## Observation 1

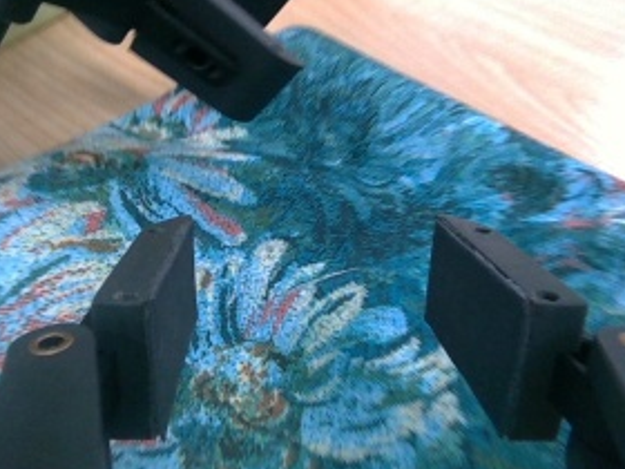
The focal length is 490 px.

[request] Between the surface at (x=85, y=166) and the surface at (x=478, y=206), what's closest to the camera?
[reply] surface at (x=85, y=166)
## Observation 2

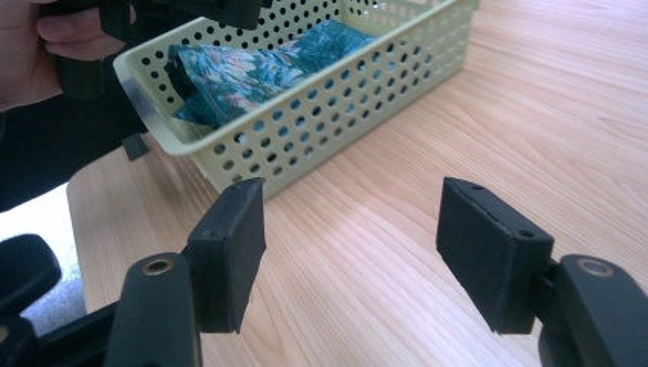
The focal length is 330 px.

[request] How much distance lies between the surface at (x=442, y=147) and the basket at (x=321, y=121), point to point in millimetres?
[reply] 101
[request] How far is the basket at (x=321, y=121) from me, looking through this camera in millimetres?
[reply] 255
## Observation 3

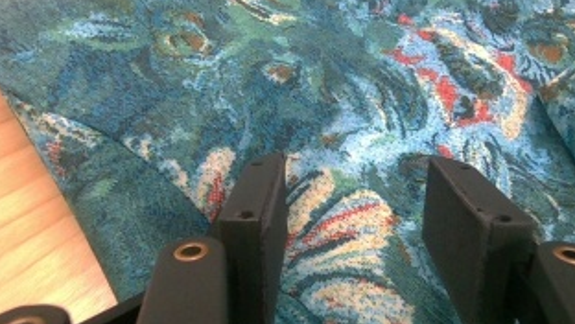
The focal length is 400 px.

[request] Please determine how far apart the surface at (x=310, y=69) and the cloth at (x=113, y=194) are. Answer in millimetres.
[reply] 68
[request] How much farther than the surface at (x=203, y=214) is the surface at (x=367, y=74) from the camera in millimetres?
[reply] 47
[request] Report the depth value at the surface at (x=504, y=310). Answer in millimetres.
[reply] 69
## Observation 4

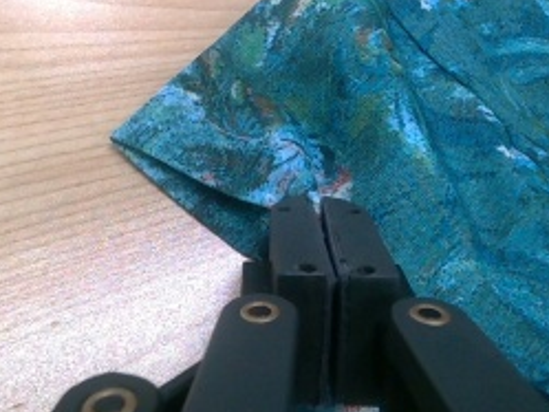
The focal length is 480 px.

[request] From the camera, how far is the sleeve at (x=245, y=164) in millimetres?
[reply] 103
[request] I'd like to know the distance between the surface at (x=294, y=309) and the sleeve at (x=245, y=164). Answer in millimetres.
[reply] 40
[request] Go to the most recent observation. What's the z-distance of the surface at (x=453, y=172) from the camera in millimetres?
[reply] 123
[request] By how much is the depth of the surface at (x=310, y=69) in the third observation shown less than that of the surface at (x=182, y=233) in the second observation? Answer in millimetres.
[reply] 139
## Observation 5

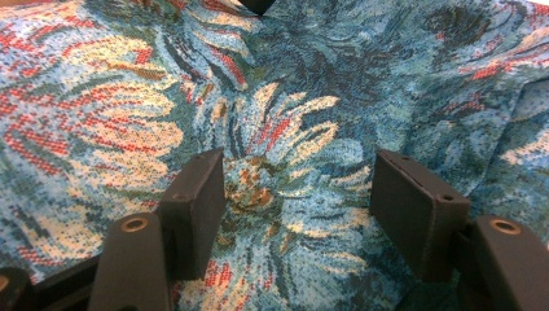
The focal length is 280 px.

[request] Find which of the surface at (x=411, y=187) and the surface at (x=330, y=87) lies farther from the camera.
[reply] surface at (x=330, y=87)
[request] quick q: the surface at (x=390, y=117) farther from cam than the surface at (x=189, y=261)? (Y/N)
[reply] Y
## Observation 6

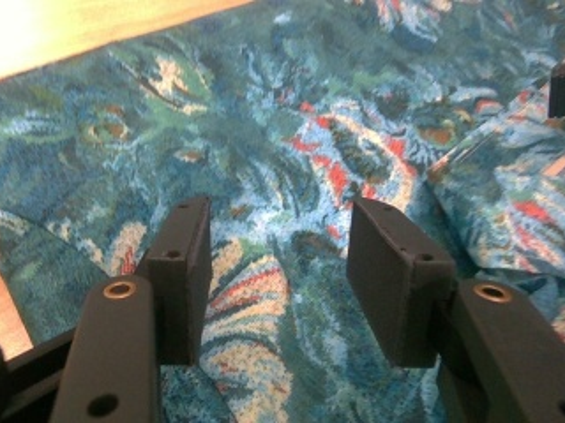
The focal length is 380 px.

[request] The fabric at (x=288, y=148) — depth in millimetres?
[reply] 164
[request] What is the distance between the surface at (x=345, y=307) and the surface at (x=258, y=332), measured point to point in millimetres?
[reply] 31
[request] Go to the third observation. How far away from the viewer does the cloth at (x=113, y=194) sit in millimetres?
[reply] 93
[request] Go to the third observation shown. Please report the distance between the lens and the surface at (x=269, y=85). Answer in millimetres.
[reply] 118
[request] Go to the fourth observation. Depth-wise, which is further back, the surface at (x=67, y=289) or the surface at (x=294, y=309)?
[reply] surface at (x=67, y=289)
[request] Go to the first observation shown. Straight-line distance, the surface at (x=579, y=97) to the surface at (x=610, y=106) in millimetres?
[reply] 13
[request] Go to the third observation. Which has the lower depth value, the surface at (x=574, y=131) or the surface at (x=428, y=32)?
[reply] surface at (x=574, y=131)
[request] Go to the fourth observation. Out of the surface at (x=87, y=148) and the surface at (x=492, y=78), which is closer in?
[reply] surface at (x=87, y=148)
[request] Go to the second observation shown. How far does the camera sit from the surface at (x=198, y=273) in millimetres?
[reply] 70
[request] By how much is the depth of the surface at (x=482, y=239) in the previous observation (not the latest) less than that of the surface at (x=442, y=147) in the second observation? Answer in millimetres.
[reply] 211
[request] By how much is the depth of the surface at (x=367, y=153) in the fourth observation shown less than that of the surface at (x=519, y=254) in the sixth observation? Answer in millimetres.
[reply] 29
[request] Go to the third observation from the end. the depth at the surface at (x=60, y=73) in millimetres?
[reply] 124
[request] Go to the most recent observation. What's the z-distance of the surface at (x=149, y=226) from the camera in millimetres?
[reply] 127
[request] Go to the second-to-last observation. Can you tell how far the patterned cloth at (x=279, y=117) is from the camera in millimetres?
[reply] 100
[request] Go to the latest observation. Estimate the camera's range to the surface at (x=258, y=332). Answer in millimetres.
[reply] 120
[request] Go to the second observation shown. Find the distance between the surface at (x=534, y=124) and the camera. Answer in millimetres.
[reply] 267
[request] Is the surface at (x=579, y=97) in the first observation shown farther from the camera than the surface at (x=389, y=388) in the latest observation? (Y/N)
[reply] Y
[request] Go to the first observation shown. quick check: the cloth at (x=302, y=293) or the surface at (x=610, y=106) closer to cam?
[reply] cloth at (x=302, y=293)
